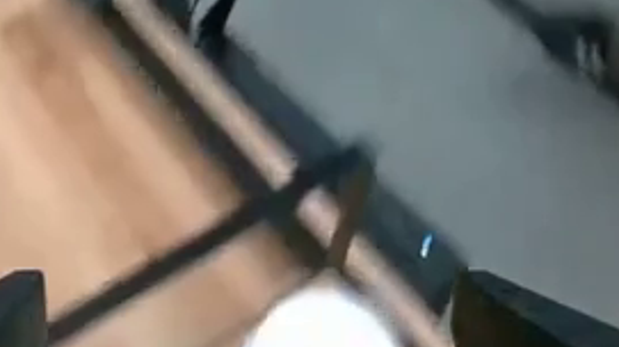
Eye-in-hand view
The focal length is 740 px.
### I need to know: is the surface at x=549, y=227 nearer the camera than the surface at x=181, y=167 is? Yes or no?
No.

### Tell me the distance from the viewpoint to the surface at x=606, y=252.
Depth: 144.1 cm.

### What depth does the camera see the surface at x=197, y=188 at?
About 48.4 cm from the camera.

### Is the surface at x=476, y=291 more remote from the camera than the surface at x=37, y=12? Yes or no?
No.

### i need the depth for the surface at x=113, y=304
25.6 cm from the camera.

